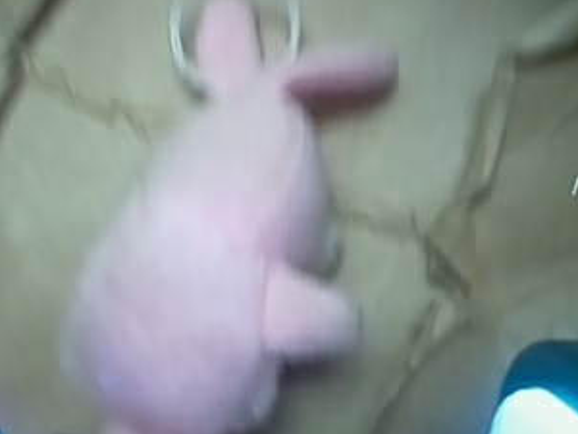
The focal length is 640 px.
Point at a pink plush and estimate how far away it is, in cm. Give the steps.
Position in the image: (195, 299)
Opposite edges: (118, 221), (358, 331)
Size in the image = √((358 - 118)² + (331 - 221)²) = 264 px
True size ≈ 4.4 cm
Distance = focal length × true size / size in the image = 640 × 4.4 / 264 = 10.7 cm
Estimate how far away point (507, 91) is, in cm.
11.9
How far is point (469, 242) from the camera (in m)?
0.122
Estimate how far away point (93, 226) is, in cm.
13.9
